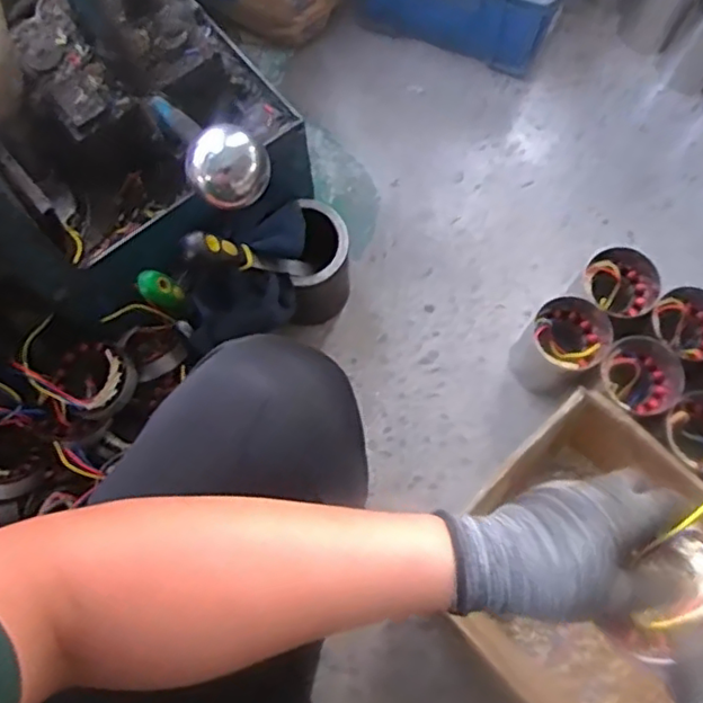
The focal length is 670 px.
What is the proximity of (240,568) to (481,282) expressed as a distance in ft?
2.177

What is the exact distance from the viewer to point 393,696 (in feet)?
2.647

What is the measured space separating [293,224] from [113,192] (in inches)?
7.48

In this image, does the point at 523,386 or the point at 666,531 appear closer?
the point at 666,531

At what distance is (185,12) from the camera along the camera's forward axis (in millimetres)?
633

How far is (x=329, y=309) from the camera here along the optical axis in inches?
36.48

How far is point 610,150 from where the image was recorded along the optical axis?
100.6cm

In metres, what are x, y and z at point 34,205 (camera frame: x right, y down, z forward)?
(-0.274, -0.126, 0.577)

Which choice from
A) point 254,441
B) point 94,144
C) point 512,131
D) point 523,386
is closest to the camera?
point 254,441

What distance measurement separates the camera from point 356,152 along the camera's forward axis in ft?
3.253

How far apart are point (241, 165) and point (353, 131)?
2.665 feet

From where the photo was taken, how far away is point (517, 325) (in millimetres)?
924

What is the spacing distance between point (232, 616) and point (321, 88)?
85.2 centimetres

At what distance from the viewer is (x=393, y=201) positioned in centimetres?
96.9

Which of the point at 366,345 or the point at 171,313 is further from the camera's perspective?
the point at 366,345

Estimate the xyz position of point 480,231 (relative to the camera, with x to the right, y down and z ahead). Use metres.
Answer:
(0.185, -0.172, 0.958)

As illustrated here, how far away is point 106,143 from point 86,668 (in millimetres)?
507

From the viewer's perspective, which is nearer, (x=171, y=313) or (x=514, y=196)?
(x=171, y=313)

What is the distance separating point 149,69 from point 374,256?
15.88 inches

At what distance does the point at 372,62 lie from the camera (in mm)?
1030

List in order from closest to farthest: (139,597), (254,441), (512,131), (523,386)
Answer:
(139,597) → (254,441) → (523,386) → (512,131)

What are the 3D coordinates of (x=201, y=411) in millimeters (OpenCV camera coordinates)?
(-102, 41, 453)

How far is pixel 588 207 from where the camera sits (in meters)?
0.970
